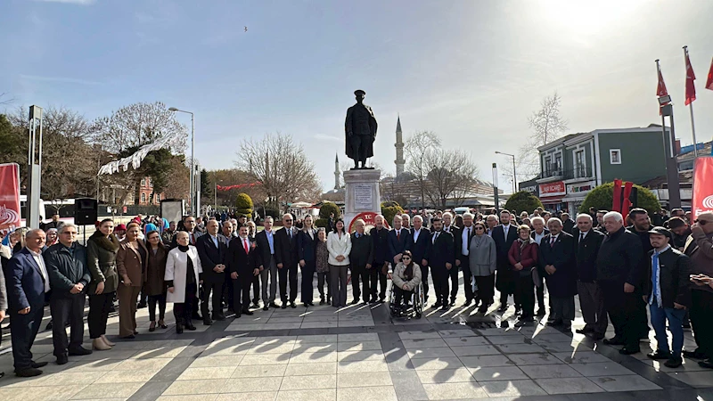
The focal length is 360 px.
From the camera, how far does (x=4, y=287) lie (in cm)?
414

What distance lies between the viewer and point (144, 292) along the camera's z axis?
19.5 feet

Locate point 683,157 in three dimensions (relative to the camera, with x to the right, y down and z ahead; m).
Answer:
(31.69, -4.19, 35.31)

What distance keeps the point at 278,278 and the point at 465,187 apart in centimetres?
3194

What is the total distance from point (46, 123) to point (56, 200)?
532 centimetres

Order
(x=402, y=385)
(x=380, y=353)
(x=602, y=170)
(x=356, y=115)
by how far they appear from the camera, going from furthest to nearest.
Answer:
(x=602, y=170) → (x=356, y=115) → (x=380, y=353) → (x=402, y=385)

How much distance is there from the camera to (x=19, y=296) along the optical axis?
4191mm

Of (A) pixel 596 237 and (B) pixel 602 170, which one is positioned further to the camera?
(B) pixel 602 170

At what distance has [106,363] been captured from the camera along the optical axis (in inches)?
187

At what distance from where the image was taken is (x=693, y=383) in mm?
3869

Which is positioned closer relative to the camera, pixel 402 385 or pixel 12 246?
pixel 402 385

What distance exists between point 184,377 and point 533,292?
555 centimetres

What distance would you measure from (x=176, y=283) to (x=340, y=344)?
2.85 metres

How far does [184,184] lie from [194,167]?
53.4 ft

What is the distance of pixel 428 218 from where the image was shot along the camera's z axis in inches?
758

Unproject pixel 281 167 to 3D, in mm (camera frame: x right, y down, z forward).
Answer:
(-6493, -2881, 31375)

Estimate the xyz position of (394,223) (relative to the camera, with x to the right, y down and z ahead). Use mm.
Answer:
(788, 473, 7570)

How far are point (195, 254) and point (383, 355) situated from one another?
11.7ft

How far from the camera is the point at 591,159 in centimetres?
3039

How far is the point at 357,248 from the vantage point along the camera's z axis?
736cm

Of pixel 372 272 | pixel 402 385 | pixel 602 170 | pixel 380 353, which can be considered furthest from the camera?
pixel 602 170

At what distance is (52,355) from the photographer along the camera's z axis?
504cm

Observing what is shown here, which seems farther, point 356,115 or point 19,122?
point 19,122
